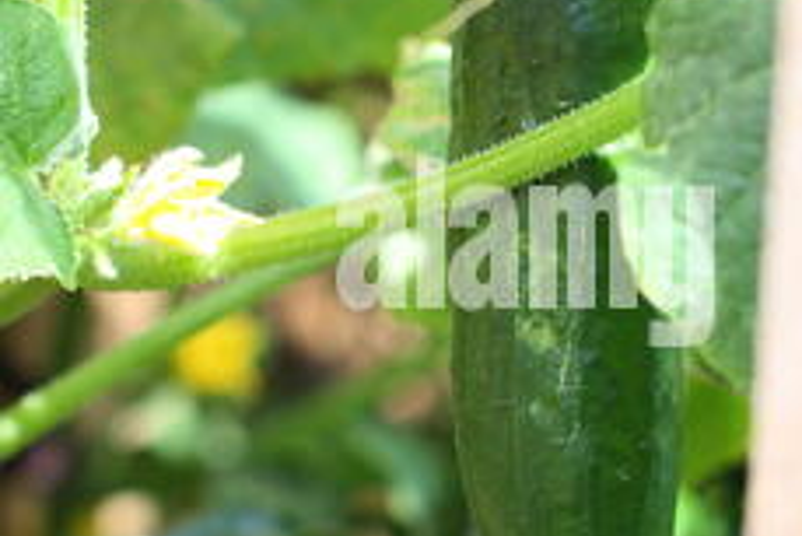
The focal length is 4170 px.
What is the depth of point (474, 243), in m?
0.773
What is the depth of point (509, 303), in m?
0.767
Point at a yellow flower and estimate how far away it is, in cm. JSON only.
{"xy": [180, 204], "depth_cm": 74.0}
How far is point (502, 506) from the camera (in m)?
0.768
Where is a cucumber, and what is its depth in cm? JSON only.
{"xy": [565, 366], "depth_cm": 75.9}
